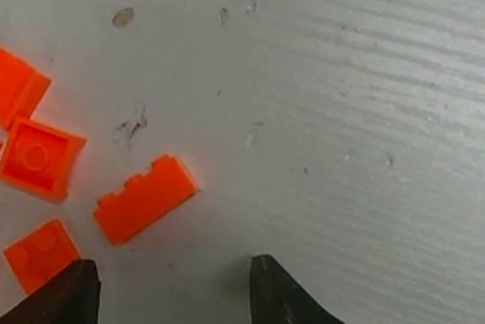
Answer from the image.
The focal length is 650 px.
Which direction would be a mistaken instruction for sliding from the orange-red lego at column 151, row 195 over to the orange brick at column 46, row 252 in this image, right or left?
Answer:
right
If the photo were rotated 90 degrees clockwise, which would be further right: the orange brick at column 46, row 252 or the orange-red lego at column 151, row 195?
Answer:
the orange-red lego
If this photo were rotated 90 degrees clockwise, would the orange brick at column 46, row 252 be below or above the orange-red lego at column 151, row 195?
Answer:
above
